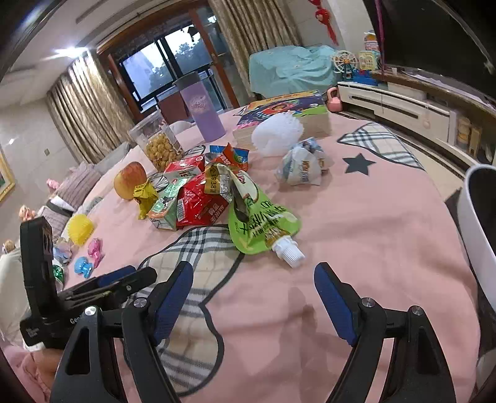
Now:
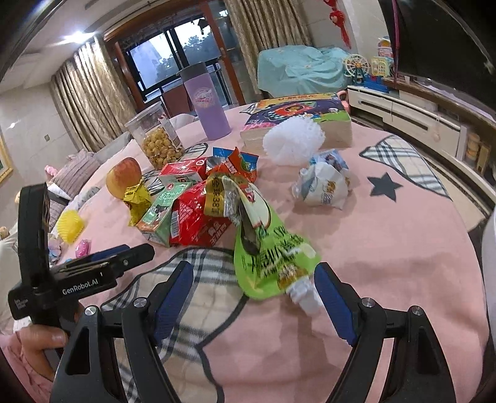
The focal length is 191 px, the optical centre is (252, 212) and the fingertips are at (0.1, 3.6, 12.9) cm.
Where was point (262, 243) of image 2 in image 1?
[250, 210]
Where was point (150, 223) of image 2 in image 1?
[159, 212]
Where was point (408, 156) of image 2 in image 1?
[383, 138]
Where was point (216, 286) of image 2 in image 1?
[216, 253]
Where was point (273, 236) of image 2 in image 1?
[260, 206]
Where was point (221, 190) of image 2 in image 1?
[217, 175]
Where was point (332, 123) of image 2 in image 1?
[312, 116]
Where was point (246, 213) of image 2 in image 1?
[237, 189]
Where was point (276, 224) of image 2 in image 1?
[263, 199]
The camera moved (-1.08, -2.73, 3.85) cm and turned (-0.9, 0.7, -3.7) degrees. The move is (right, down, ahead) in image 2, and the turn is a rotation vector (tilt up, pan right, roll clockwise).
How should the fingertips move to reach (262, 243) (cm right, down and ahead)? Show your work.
Same point in image 1: (250, 210)
Lens distortion: small
Corrected for the turn = (250, 210) rotated by (0.9, -0.7, 3.7) degrees = (248, 207)
Parallax in y = 207 − 243 = -36 px
Pixels from centre = 207 − 212 = -5 px
Depth = (focal length × move down − pixels from centre × move ahead) ÷ parallax = (191 × (-2.73) − (-5) × 3.85) ÷ (-36) = (-521.43 − (-19.25)) ÷ (-36) = -502.18 ÷ (-36) = 13.9 cm
Right of the camera = (x − centre x) × depth ÷ focal length = (262 − 252) × 13.9 ÷ 191 = 0.7 cm
Down from the camera = (y − centre y) × depth ÷ focal length = (243 − 212) × 13.9 ÷ 191 = 2.3 cm
From the fingertips = (right, down, depth) − fingertips = (0.7, 2.3, 13.9) − (0.1, 3.6, 12.9) = (0.6, -1.3, 1.0) cm
If I closed now, would that point be between the fingertips? maybe
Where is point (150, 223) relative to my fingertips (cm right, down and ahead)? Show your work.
Same point in image 1: (159, 212)
Lens distortion: too large to triangulate
Estimated depth ≈ 20.7 cm
Right of the camera ≈ -12.3 cm
Down from the camera ≈ 1.3 cm
From the fingertips = (right, down, depth) − fingertips = (-12.3, 1.3, 20.7) − (0.1, 3.6, 12.9) = (-12.4, -2.3, 7.8) cm
If I closed now, would that point be between the fingertips? no
